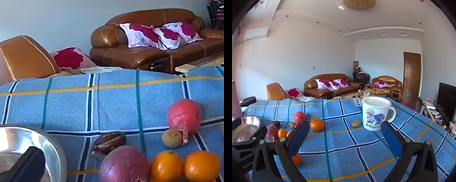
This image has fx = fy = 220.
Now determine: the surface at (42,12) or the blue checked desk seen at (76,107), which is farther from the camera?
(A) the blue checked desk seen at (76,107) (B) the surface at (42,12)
(B) the surface at (42,12)
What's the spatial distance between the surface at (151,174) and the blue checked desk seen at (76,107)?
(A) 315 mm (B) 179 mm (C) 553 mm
(B) 179 mm
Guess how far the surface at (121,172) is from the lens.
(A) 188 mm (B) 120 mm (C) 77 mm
(A) 188 mm
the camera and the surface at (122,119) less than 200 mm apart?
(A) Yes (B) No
(B) No
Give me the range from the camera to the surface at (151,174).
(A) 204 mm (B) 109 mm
(A) 204 mm
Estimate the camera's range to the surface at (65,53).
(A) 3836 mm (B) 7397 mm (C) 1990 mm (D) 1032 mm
(C) 1990 mm
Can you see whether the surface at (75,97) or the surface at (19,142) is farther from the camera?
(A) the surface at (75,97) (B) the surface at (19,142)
(A) the surface at (75,97)
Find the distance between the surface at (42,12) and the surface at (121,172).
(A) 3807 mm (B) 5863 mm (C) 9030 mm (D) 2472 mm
(D) 2472 mm
